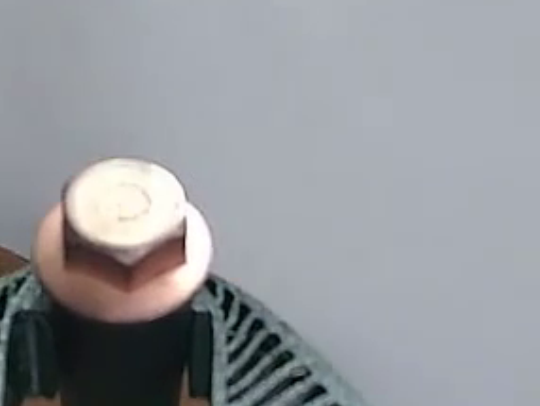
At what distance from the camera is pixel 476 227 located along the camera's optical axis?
0.288 m

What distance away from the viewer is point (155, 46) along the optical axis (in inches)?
10.91

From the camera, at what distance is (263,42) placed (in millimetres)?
270

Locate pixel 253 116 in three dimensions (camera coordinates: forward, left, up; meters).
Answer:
(0.283, 0.005, 0.029)

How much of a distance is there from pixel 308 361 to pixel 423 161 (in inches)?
7.07

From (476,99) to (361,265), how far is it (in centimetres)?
7.3

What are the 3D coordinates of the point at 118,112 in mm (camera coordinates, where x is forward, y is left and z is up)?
(292, 53, 32)

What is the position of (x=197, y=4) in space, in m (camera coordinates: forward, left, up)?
(0.268, 0.023, 0.063)

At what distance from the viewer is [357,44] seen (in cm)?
26.5

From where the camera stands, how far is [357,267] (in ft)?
1.004

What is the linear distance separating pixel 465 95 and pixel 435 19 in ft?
0.085

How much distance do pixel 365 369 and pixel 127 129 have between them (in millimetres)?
127

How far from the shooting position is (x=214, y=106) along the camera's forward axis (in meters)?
0.284

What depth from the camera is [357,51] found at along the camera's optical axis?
0.871ft

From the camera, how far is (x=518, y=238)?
287 millimetres

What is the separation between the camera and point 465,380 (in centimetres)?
32.2

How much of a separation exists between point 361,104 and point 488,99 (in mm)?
37

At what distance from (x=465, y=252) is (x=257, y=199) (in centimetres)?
7.1
